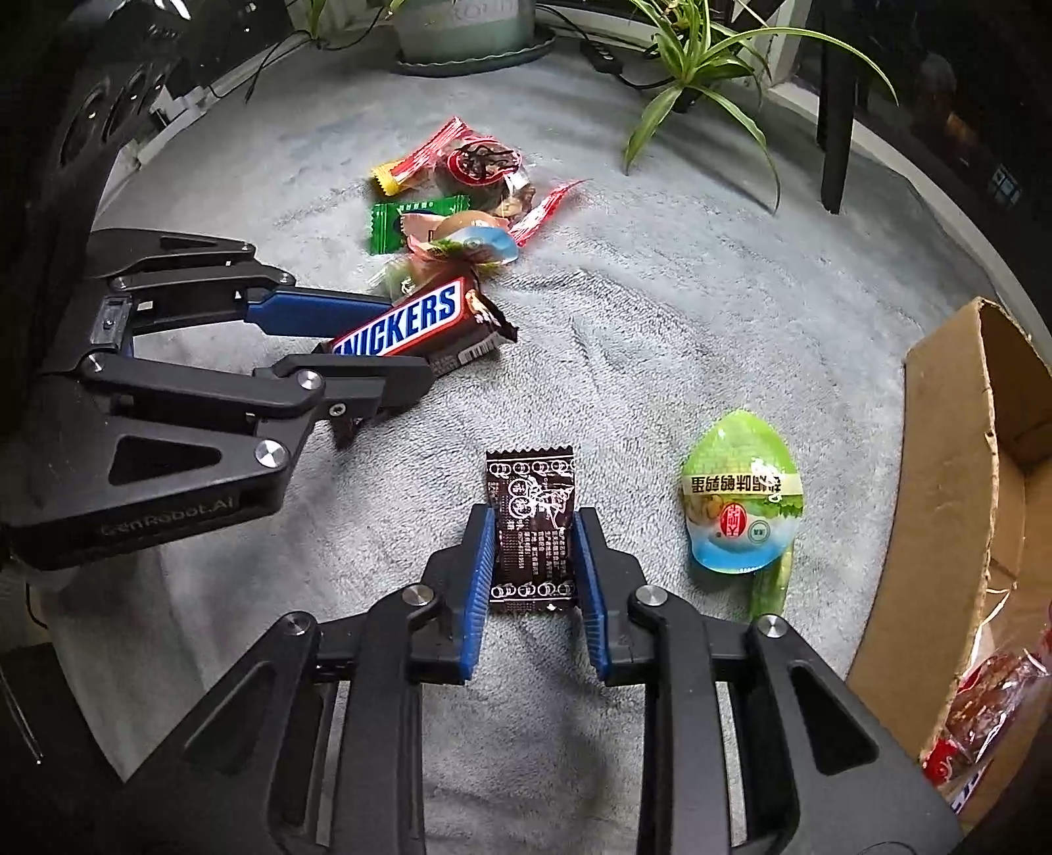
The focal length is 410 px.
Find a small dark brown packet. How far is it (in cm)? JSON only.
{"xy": [527, 485], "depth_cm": 12.5}
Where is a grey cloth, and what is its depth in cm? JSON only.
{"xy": [666, 304], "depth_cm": 15.3}
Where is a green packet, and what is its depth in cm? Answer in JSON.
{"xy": [388, 239], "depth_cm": 17.1}
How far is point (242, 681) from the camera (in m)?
0.045
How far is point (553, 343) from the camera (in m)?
0.149
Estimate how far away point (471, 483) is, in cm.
13.3
